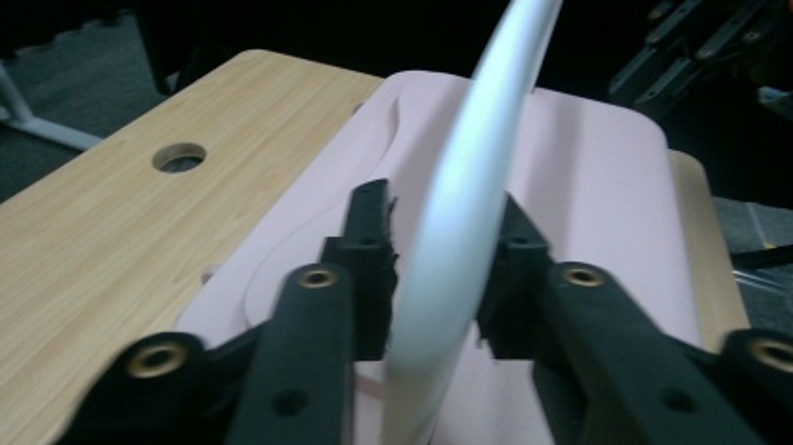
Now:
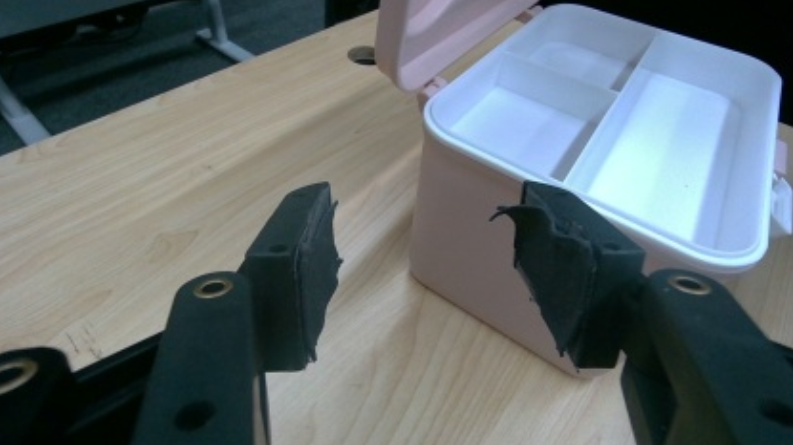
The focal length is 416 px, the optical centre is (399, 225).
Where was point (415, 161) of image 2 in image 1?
hidden
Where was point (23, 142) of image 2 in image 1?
out of view
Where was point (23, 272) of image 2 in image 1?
out of view
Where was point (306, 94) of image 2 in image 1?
[98, 238]
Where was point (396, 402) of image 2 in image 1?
out of view
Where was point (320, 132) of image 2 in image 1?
[123, 296]
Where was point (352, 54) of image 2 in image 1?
[160, 157]
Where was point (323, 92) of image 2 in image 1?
[123, 228]
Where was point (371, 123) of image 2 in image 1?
[195, 259]
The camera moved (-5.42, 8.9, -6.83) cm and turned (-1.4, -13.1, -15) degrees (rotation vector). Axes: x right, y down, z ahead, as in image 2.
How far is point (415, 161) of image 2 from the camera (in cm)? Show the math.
Match in image 1: hidden, so can't triangulate
Depth by eye ≈ 38.4 cm
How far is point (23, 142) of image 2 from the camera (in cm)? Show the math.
Match in image 1: out of view, so can't triangulate
Depth by eye ≈ 124.7 cm
